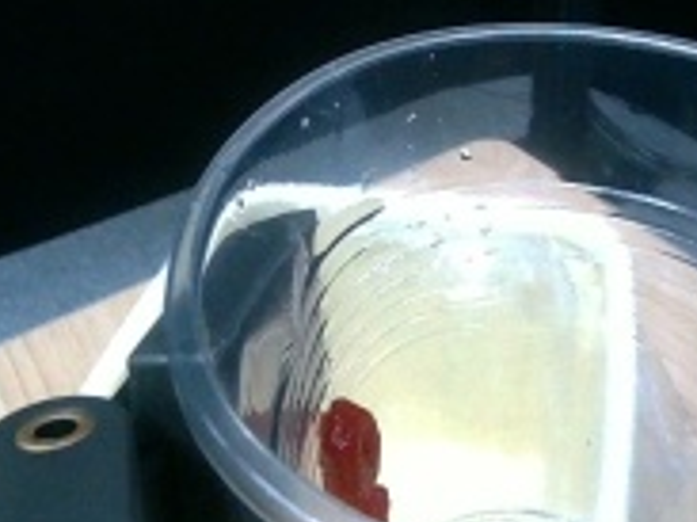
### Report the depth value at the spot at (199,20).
~50.4 inches.

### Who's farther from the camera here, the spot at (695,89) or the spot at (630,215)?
The spot at (630,215).

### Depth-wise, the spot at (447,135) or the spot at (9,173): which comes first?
The spot at (447,135).

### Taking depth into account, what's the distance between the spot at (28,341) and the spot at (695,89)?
~17.8 inches.

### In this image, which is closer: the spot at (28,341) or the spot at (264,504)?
The spot at (264,504).

